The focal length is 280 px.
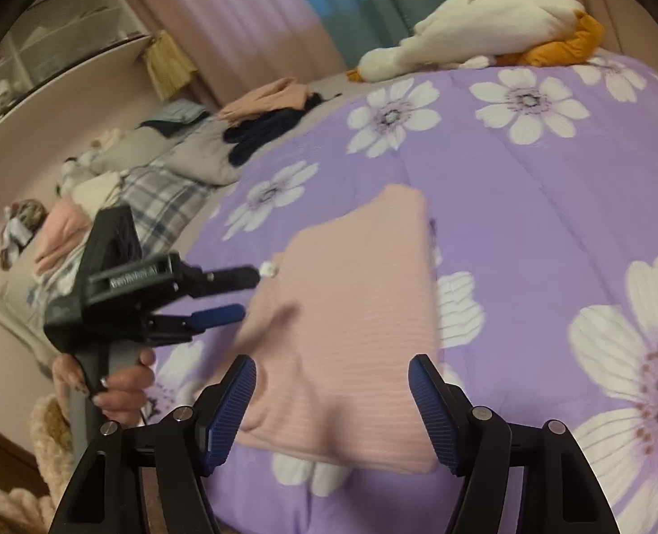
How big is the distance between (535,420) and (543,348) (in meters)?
0.052

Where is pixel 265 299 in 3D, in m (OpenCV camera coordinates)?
(-0.072, 0.036, 0.307)

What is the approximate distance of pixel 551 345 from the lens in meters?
0.142

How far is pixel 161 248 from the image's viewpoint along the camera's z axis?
0.739 metres

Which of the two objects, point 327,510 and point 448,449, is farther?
point 327,510

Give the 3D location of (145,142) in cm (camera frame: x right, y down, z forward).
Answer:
(-85.1, -60.0, 99.0)

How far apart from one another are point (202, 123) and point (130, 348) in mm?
1352

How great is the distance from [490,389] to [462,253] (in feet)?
0.440

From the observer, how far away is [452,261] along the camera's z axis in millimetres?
242

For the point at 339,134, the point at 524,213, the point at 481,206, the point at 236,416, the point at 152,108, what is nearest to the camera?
the point at 236,416

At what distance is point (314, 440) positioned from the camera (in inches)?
7.05

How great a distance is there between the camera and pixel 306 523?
13.2 cm

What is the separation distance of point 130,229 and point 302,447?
0.752 feet

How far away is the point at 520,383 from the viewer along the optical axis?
139 millimetres

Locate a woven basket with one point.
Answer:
[53, 423]

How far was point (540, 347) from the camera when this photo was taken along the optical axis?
0.147 meters

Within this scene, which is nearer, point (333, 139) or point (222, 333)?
point (222, 333)

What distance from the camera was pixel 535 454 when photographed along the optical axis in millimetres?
51
